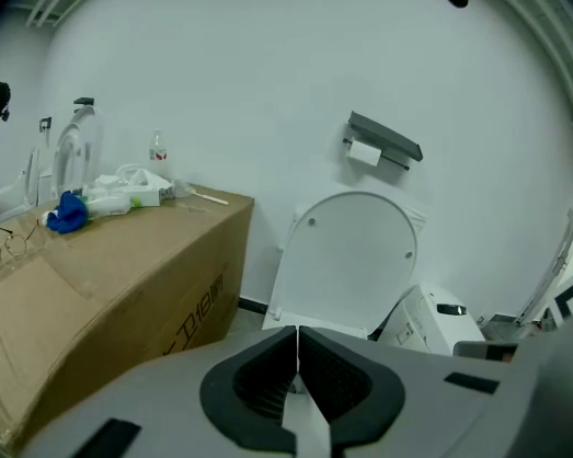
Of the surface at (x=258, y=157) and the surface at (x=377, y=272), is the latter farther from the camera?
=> No
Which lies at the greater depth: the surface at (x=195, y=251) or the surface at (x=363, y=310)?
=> The surface at (x=363, y=310)
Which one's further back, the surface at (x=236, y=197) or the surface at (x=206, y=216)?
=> The surface at (x=236, y=197)
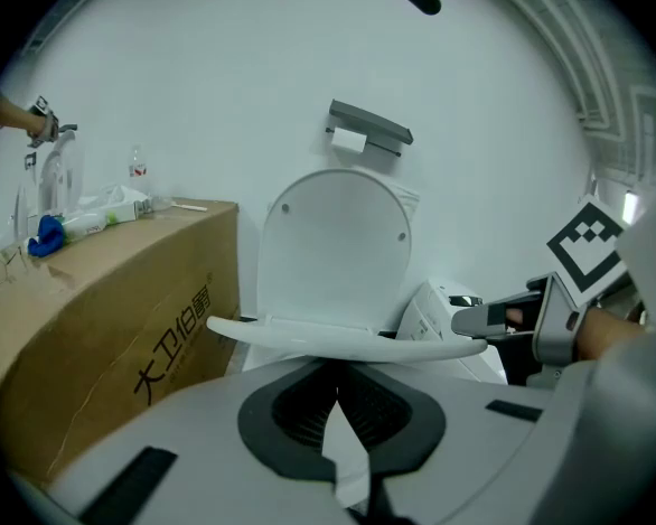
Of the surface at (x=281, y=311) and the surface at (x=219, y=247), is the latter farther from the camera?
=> Yes
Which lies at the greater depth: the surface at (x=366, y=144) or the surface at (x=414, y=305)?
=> The surface at (x=414, y=305)
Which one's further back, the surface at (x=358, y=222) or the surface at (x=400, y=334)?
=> The surface at (x=400, y=334)
